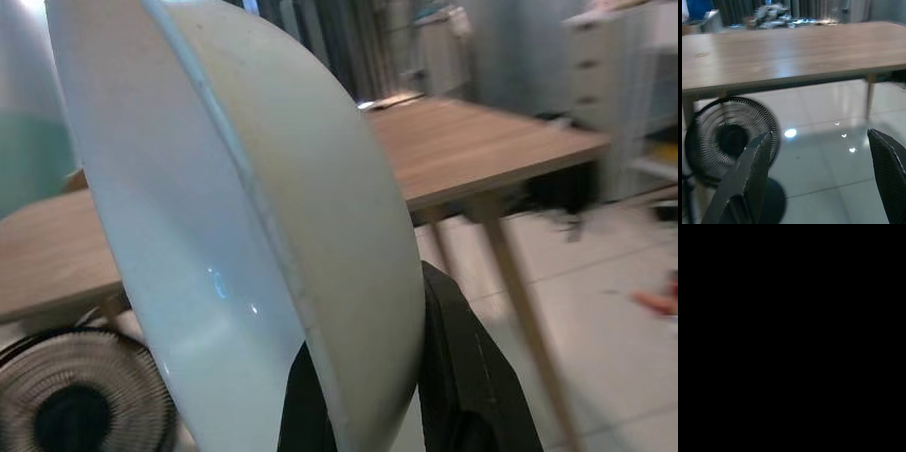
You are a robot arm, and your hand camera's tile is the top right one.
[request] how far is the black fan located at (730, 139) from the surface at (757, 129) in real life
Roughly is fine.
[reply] about 9 centimeters
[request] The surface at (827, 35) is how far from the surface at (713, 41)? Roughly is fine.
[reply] about 46 centimeters
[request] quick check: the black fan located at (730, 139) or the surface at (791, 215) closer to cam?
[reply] the black fan located at (730, 139)
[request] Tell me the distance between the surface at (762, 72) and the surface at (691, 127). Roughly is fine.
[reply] about 27 centimeters
